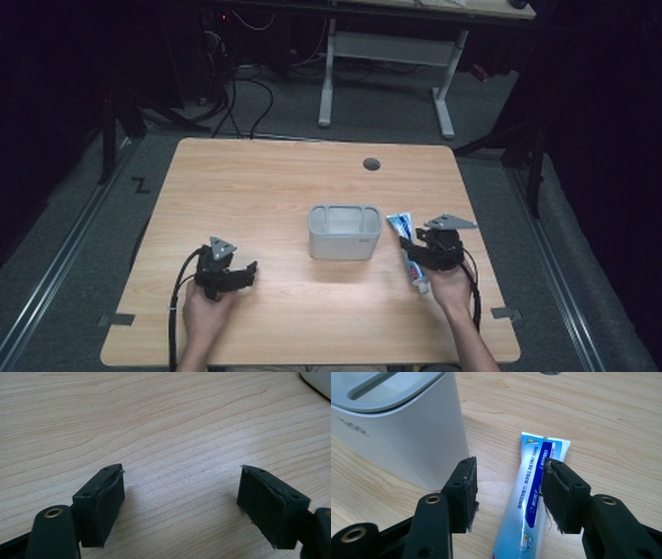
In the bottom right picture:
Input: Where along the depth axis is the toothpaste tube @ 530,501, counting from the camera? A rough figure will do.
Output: Somewhere near 0.14 m.
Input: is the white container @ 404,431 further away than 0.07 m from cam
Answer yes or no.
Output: Yes
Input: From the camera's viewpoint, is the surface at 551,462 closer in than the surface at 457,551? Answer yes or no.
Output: Yes
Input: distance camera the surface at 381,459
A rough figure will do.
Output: 0.16 m or so.
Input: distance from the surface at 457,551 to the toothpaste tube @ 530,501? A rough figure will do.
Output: About 0.08 m, straight-line.
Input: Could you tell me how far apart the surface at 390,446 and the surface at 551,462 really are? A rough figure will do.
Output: It comes to 0.11 m.
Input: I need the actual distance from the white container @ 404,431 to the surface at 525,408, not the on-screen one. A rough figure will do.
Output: My estimate is 0.19 m.
